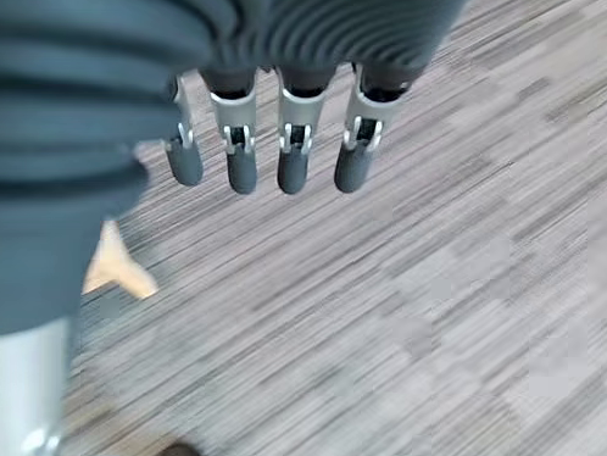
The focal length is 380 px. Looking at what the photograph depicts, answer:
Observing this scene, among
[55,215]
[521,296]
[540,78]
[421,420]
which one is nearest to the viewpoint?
[55,215]

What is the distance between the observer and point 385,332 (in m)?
0.69

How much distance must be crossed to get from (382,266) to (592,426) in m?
0.41

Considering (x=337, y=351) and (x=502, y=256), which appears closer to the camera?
(x=337, y=351)

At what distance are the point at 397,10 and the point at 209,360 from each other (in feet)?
2.06

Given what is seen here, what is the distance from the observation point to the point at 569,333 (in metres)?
0.72

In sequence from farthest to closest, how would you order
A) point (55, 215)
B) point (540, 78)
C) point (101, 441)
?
point (540, 78) → point (101, 441) → point (55, 215)

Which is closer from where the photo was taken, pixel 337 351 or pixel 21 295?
pixel 21 295

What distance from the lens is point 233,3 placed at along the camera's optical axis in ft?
0.22

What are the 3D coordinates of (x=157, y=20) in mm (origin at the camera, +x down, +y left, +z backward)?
(-33, 23, -60)

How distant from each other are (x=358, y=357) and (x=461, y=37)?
814 mm

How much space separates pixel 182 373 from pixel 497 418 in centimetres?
51.6

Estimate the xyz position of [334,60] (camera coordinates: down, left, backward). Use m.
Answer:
(-0.047, -0.008, -0.111)

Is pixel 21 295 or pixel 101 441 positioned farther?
pixel 101 441

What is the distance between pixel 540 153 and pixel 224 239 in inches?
26.99

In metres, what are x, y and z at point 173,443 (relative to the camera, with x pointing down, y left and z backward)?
(0.337, 0.203, -0.575)

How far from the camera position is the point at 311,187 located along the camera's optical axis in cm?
79.0

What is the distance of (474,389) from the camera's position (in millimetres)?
667

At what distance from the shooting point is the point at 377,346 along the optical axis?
0.68 m

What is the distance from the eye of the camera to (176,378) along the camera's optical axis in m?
0.61

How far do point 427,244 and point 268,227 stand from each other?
302 mm

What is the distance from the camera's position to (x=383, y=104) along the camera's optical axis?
12.8 centimetres

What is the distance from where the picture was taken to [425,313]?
708mm
